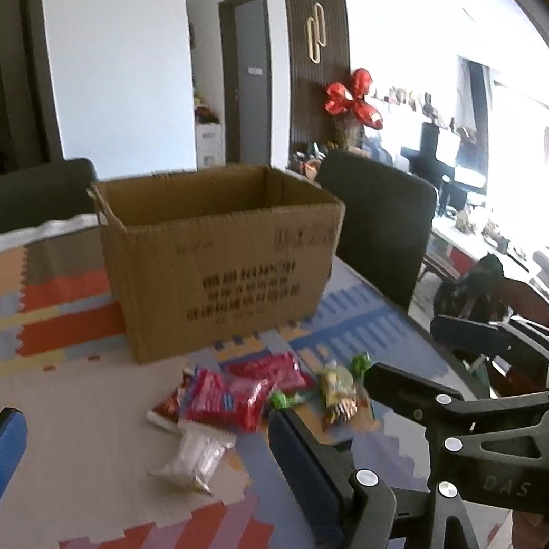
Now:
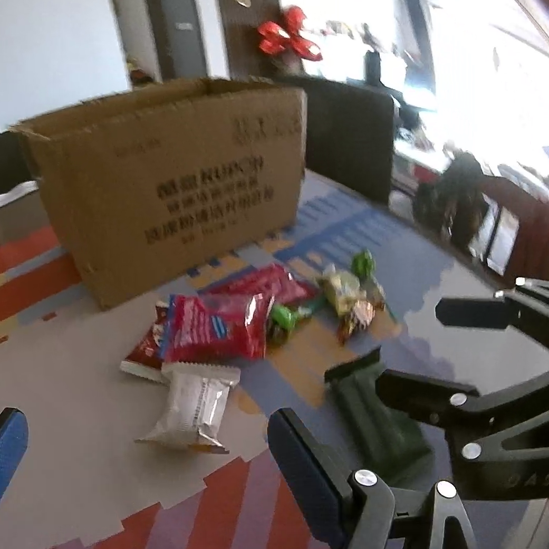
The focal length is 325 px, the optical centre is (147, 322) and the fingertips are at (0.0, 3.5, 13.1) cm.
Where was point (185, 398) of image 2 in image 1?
[191, 450]
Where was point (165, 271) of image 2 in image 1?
[196, 342]
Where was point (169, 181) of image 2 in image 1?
[214, 275]
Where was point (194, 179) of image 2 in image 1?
[235, 274]
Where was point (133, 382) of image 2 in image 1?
[154, 429]
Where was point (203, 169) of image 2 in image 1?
[243, 268]
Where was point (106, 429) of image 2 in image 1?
[126, 461]
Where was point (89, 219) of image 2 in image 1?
[146, 297]
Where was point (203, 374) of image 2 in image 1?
[208, 435]
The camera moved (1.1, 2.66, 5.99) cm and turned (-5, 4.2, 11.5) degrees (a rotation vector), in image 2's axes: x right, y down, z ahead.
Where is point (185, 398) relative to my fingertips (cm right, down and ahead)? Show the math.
In image 1: (191, 450)
Lens distortion: too large to triangulate
Estimated depth ~ 17.4 cm
Right of the camera = (x - centre x) * depth / focal length = (185 - 147) * 17.4 / 325 = 2.0 cm
Down from the camera = (y - centre y) * depth / focal length = (398 - 322) * 17.4 / 325 = 4.1 cm
Offset = (right, down, depth) - fingertips = (2.0, 4.1, 17.4) - (0.0, 3.5, 13.1) = (2.0, 0.6, 4.3) cm
Between the fingers? no
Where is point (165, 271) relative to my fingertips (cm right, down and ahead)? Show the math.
In image 1: (196, 342)
Lens distortion: small
With the camera's turn undone = (196, 342) rotated by (5, -4.2, -11.5) degrees = (172, 306)
Parallax in y = 306 - 271 = 35 px
Pixels from centre = 306 - 322 = -16 px
Depth = (focal length * move down - pixels from centre * move ahead) / parallax = (325 * 2.66 - (-16) * 5.99) / 35 = (864.5 - (-95.84)) / 35 = 960.34 / 35 = 27.4 cm
Right of the camera = (x - centre x) * depth / focal length = (165 - 147) * 27.4 / 325 = 1.5 cm
Down from the camera = (y - centre y) * depth / focal length = (271 - 322) * 27.4 / 325 = -4.3 cm
Offset = (right, down, depth) - fingertips = (1.5, -4.3, 27.4) - (0.0, 3.5, 13.1) = (1.5, -7.8, 14.3) cm
Between the fingers? no
